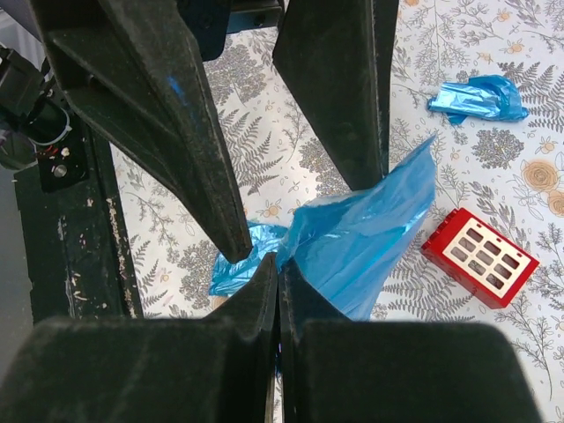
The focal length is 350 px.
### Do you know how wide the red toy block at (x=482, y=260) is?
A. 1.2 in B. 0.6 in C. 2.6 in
C. 2.6 in

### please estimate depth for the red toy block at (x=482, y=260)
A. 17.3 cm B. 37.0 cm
B. 37.0 cm

